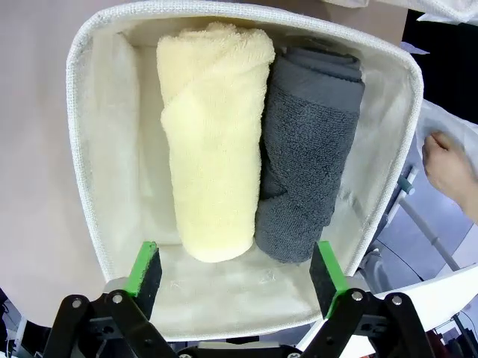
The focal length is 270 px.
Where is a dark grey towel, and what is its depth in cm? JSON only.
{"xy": [316, 87], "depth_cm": 16.4}
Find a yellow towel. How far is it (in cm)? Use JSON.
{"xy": [213, 70], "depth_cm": 15.0}
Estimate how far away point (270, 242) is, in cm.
25.7
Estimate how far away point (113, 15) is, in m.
0.100
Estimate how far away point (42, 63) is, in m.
0.191
